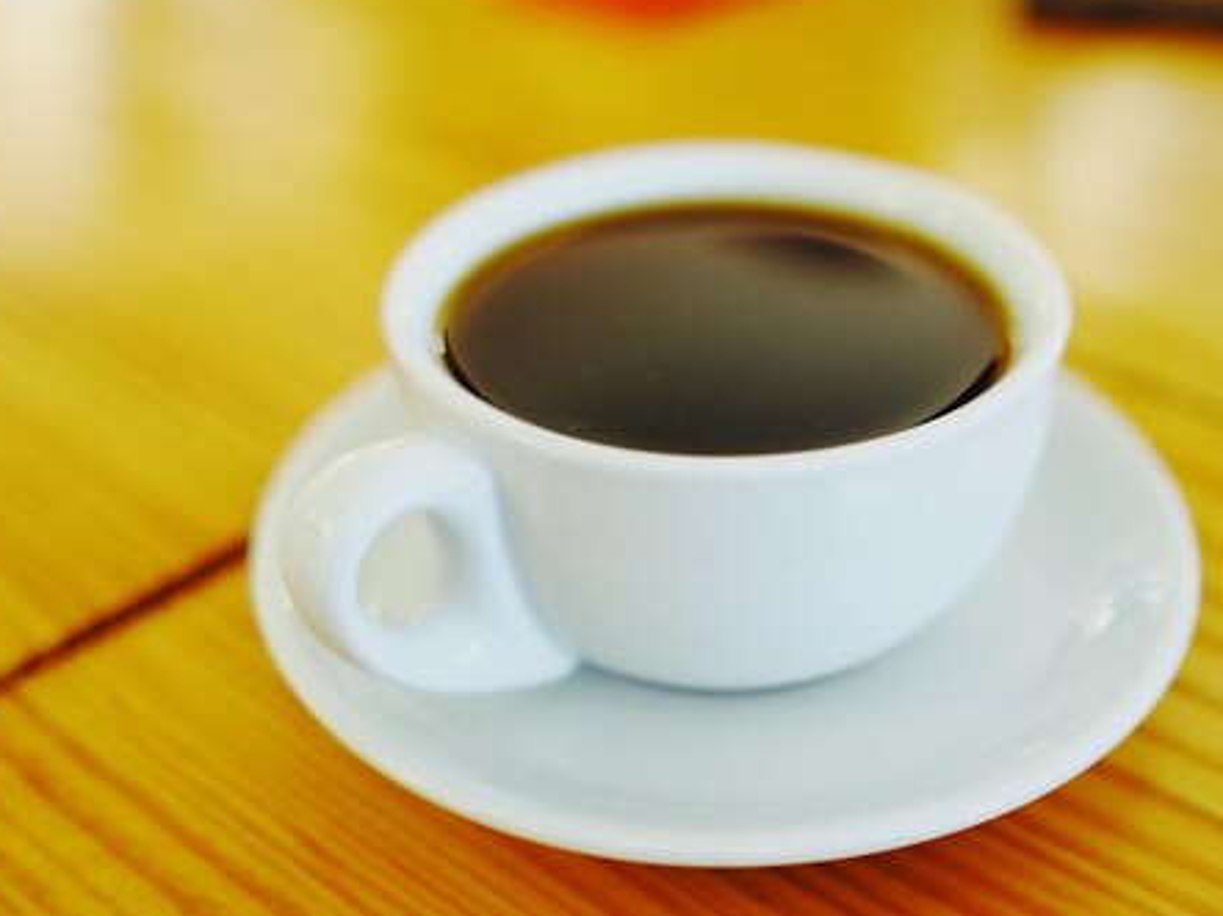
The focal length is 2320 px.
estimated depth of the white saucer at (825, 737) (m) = 0.331
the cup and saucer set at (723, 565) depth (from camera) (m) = 0.321
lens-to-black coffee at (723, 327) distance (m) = 0.368
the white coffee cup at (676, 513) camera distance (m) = 0.317
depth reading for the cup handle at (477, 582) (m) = 0.335
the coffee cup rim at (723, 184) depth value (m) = 0.419
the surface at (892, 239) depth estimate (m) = 0.399
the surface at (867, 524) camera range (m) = 0.320
